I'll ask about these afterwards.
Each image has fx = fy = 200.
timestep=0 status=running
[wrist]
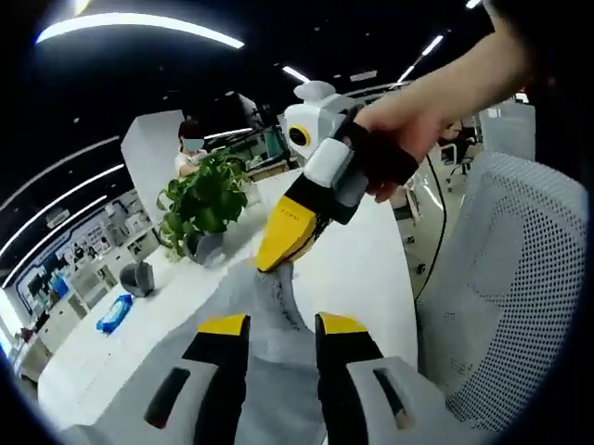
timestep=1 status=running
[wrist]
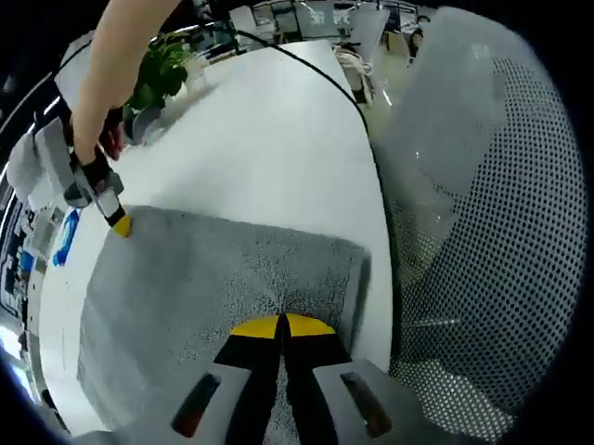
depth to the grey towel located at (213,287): 14 cm
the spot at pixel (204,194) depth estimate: 20 cm
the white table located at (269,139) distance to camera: 23 cm
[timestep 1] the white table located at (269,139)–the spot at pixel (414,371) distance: 27 cm
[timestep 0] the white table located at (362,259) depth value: 33 cm
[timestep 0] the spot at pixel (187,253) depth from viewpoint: 57 cm
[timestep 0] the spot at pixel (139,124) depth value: 226 cm
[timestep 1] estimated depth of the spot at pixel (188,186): 21 cm
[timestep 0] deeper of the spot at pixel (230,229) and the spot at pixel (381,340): the spot at pixel (230,229)
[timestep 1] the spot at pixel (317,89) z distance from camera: 29 cm
